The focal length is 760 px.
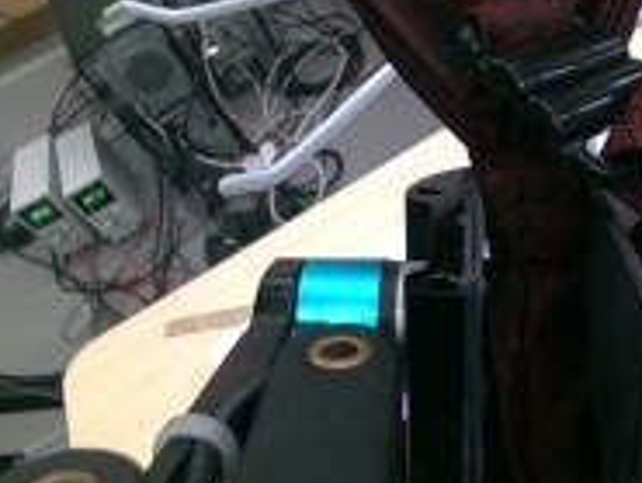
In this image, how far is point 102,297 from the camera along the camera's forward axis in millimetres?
1563

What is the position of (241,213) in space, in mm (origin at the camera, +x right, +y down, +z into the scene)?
(-148, -56, 1535)

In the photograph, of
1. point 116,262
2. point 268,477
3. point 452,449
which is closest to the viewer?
point 268,477

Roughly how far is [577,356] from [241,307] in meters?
0.38

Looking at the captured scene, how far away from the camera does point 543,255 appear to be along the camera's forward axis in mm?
91

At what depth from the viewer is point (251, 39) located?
5.630 ft

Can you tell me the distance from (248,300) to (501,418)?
37.9 centimetres

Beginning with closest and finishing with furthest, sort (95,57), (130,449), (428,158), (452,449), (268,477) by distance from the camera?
(268,477) < (452,449) < (130,449) < (428,158) < (95,57)

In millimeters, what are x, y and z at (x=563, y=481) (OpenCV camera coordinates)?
(31, 31, 94)

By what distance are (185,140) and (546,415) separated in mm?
1487

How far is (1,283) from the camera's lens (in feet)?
5.66

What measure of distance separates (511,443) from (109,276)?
5.110 ft

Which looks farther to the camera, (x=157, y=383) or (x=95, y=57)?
(x=95, y=57)

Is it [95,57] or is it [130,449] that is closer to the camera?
[130,449]

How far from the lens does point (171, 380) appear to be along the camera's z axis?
45.2cm

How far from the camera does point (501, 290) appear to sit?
9.2 cm

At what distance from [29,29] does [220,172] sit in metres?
1.08

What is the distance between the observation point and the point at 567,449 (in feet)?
0.31

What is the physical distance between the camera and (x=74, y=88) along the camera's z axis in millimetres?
2078

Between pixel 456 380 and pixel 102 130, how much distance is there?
176.0 centimetres

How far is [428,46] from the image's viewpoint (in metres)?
0.10

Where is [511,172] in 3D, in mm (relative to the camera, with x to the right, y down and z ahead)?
(24, -9, 91)

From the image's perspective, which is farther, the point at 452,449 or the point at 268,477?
the point at 452,449
